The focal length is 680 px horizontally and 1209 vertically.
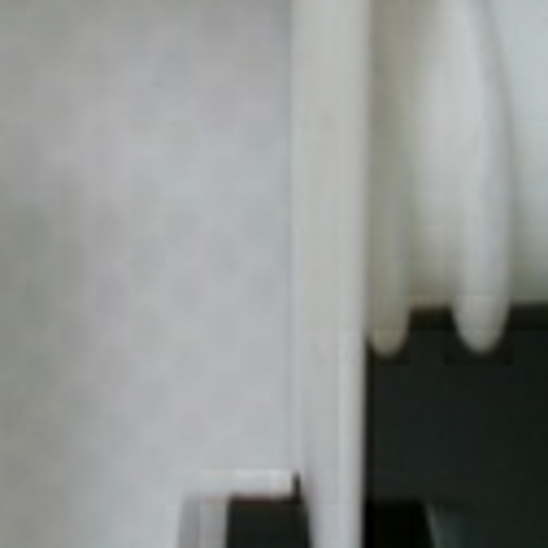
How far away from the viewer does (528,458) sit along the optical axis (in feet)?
0.387

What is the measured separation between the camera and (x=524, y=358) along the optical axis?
113mm

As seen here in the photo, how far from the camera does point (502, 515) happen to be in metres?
0.121

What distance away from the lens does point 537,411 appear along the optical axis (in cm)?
11.6

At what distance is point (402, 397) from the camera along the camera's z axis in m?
0.114

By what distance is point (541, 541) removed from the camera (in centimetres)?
12.2

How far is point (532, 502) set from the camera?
0.120m
